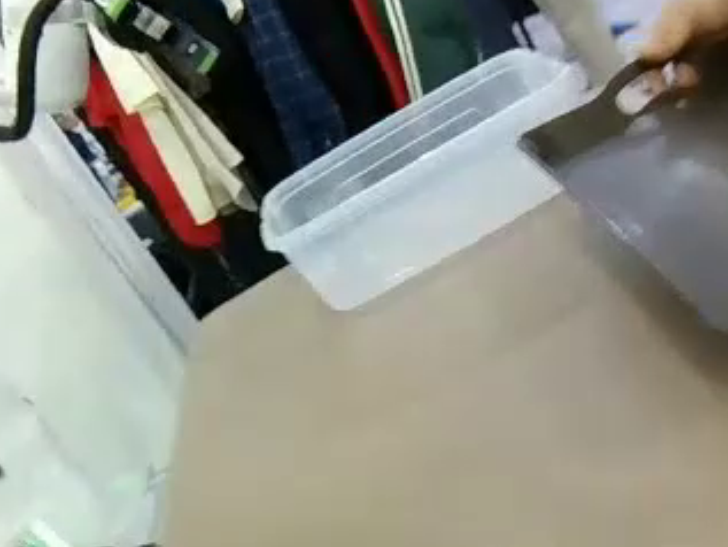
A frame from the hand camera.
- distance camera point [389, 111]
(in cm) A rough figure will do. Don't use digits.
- One hundred ninety-four centimetres
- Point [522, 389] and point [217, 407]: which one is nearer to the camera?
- Point [522, 389]
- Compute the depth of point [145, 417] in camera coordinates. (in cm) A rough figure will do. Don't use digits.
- Two hundred five centimetres
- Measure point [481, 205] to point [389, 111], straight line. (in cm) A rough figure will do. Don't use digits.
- One hundred twenty-three centimetres
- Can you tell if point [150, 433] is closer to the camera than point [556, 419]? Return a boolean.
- False
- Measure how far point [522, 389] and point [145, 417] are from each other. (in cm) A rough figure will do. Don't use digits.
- One hundred sixty-seven centimetres
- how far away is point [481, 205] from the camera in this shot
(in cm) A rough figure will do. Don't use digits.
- Seventy-six centimetres
